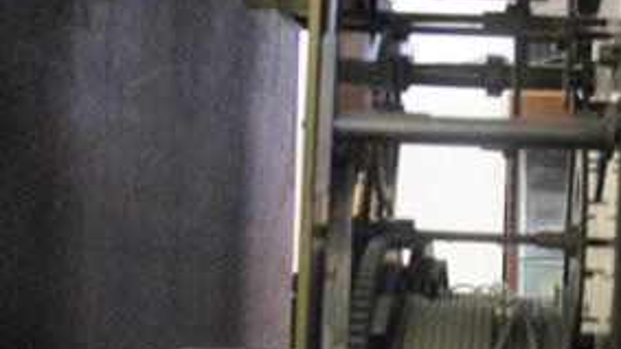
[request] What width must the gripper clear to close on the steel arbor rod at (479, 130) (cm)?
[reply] 0.5
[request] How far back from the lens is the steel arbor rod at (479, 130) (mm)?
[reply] 309
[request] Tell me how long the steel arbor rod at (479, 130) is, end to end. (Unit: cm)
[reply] 5.5
